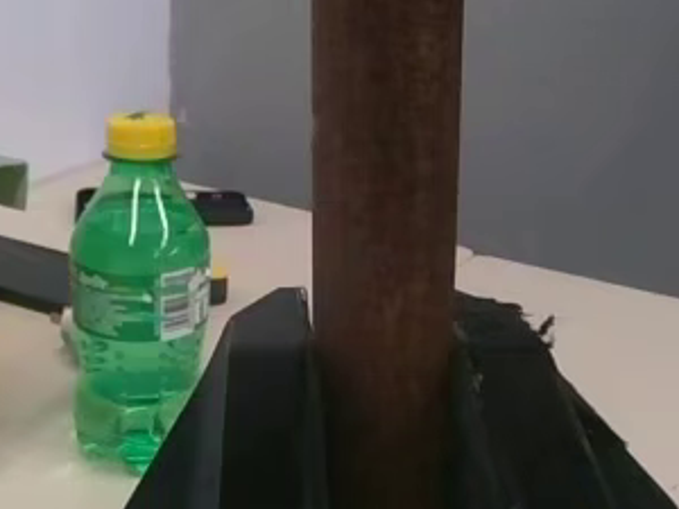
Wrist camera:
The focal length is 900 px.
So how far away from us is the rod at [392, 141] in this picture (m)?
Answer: That's 0.073 metres.
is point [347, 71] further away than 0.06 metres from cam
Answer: Yes
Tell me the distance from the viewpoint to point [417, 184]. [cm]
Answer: Around 7.4 centimetres.
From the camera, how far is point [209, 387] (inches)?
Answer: Maybe 2.9 inches.
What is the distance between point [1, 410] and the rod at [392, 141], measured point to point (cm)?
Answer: Just about 40.0 centimetres.
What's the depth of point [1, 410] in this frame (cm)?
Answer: Looks like 42.6 centimetres.
